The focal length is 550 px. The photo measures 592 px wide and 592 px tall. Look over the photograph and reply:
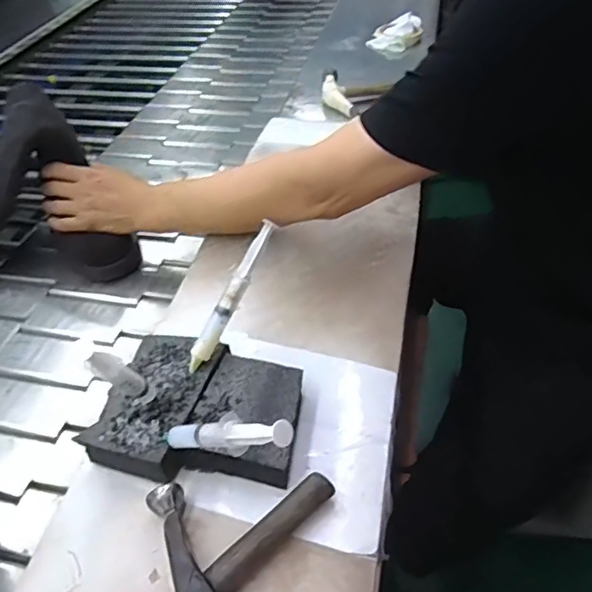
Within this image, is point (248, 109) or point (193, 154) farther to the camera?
point (248, 109)

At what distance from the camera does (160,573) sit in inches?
15.79

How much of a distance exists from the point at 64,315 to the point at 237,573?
0.417 meters

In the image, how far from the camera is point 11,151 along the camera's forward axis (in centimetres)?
70.8

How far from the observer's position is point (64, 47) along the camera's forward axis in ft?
4.583

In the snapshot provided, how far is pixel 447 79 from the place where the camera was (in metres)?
0.755

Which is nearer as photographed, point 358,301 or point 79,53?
point 358,301

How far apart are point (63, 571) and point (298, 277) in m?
0.346

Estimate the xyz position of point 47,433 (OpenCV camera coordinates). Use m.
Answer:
(-0.252, 0.140, 0.559)

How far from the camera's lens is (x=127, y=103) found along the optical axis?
3.648ft

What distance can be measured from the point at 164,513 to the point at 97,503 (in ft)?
0.227

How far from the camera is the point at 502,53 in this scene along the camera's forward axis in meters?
0.673

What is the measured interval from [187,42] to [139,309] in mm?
948

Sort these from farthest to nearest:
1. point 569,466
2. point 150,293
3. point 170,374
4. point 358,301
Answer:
point 569,466 → point 150,293 → point 358,301 → point 170,374

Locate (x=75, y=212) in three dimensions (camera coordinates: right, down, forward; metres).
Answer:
(-0.282, -0.107, 0.703)

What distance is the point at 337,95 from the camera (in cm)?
91.7

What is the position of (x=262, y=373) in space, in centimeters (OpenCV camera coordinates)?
(-2.9, 6.8, 48.5)

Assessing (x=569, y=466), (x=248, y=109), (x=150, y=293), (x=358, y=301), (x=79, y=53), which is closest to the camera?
(x=358, y=301)

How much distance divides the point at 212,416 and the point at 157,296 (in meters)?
0.280

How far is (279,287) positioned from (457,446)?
1.692ft

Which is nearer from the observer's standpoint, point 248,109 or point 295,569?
point 295,569

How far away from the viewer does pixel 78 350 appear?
63.6 centimetres

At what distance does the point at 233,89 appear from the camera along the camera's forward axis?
112.7cm
